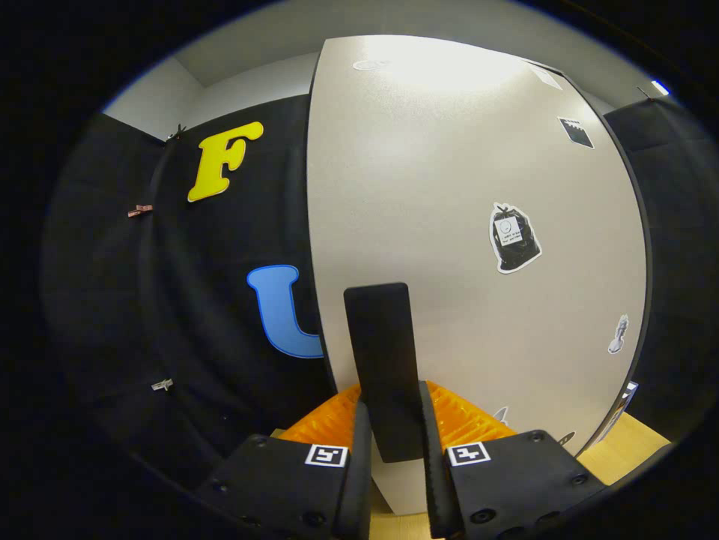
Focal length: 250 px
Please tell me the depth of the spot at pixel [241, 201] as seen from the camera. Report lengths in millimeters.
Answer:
Approx. 628 mm.
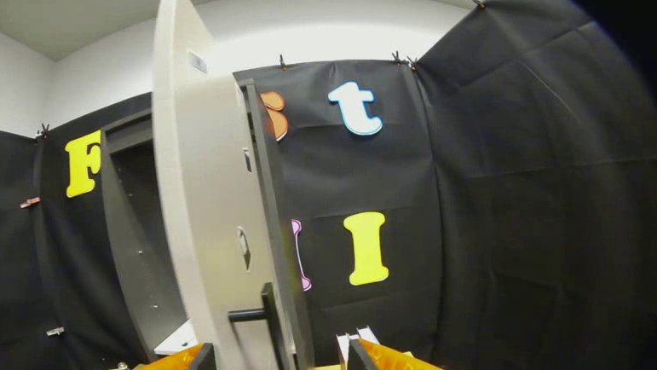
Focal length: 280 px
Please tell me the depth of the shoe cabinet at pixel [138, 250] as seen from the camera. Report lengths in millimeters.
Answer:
Approx. 526 mm.
